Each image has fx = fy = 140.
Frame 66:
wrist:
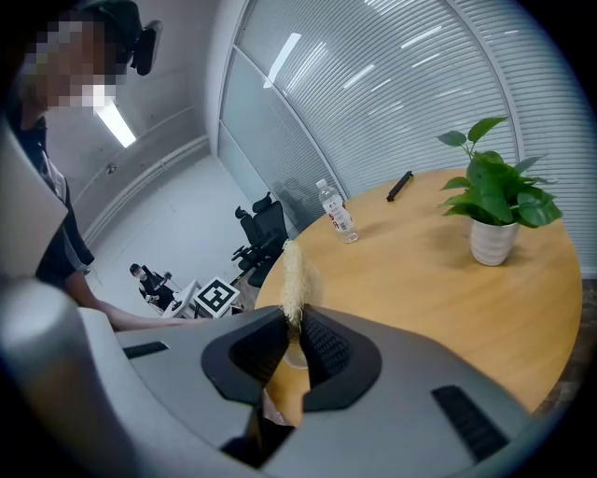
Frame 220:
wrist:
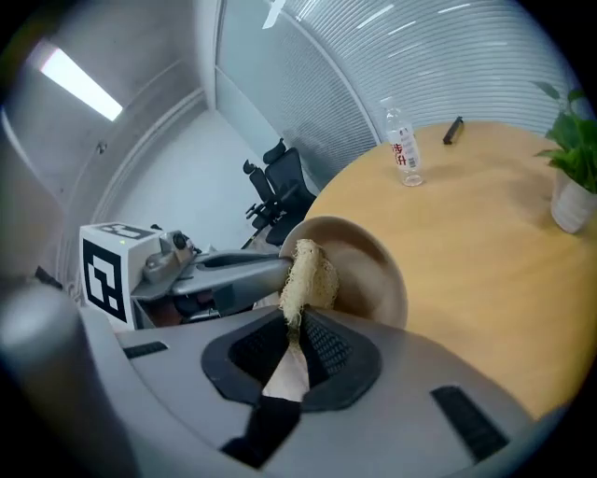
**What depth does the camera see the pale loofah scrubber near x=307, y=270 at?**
11.2 cm

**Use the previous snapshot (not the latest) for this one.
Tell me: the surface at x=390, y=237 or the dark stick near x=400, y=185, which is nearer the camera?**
the surface at x=390, y=237

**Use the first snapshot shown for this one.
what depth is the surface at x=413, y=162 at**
54.7 cm

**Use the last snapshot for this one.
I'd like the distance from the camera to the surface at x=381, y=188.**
38.7 cm

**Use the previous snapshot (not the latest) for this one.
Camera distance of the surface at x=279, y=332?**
8.4 cm

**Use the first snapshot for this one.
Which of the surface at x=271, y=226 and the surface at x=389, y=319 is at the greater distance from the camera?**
the surface at x=271, y=226

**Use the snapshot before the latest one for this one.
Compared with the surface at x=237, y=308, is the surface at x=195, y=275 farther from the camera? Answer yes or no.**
yes

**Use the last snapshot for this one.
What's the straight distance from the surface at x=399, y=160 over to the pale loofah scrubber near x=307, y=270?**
36.0 cm

